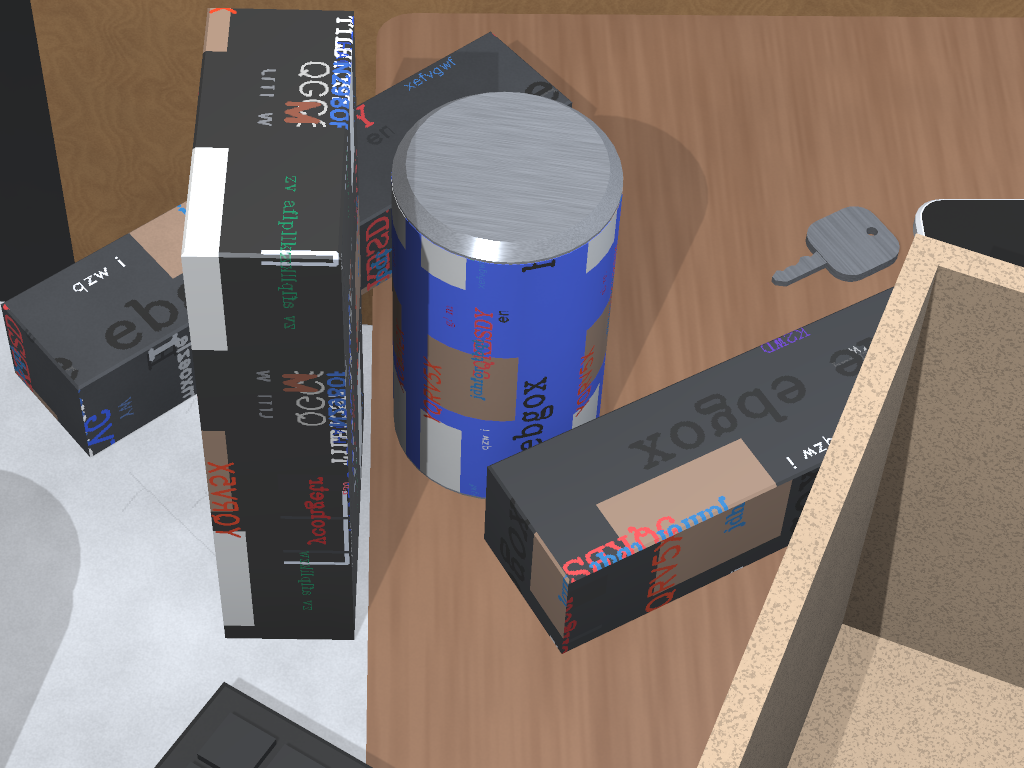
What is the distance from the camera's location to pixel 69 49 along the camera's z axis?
45.18 inches

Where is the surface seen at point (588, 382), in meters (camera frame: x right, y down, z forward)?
(0.023, 0.000, 0.722)

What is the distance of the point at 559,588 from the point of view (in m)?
0.695

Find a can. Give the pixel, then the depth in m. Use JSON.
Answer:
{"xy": [499, 280], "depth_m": 0.664}

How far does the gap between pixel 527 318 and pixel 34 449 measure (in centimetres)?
18.1

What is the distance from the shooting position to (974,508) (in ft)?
2.161

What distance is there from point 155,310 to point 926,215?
268 millimetres

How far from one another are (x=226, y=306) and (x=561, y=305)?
12.0 centimetres

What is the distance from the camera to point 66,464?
0.756 m

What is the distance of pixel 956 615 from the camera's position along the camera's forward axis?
2.293ft

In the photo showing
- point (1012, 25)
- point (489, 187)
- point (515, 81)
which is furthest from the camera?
point (1012, 25)

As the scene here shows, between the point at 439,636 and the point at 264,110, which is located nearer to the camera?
the point at 264,110

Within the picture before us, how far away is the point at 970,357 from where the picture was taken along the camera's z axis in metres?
0.613

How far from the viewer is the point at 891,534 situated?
26.85 inches

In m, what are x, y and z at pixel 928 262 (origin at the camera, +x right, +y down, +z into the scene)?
(0.104, -0.030, 0.593)

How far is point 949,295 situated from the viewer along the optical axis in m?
0.599

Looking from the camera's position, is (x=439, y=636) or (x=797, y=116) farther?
(x=797, y=116)
